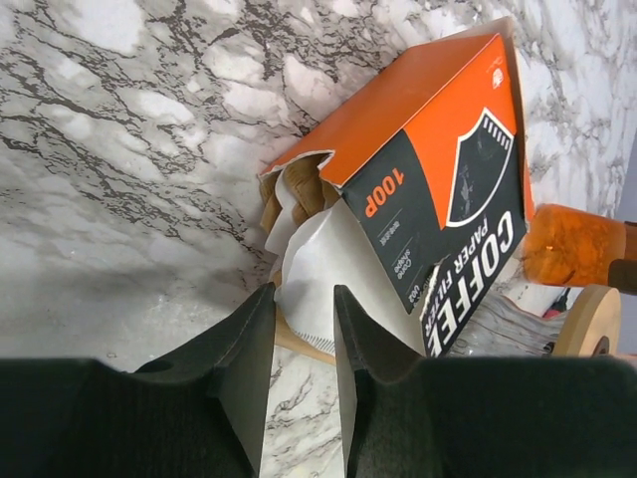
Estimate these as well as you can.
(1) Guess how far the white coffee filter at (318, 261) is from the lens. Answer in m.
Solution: Approx. 0.15 m.
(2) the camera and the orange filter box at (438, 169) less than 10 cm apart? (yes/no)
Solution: No.
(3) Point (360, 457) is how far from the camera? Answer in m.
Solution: Approx. 0.07 m.
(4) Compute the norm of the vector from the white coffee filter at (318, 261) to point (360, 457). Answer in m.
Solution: Approx. 0.09 m.
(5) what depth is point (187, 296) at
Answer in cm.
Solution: Approx. 16 cm.
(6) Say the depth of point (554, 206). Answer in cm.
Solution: Approx. 41 cm.
